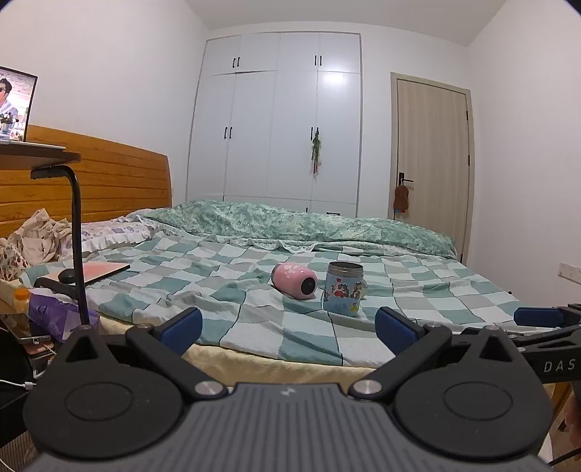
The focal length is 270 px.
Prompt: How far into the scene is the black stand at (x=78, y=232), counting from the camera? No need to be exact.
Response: 0.34 metres

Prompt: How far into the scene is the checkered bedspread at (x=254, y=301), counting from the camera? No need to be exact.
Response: 0.60 metres

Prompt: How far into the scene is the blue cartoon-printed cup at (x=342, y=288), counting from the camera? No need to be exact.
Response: 0.55 metres

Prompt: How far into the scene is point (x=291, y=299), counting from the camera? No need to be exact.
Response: 0.65 metres

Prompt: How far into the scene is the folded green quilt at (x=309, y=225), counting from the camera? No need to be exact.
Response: 1.39 metres

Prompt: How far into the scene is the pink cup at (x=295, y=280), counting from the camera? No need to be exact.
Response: 0.65 metres

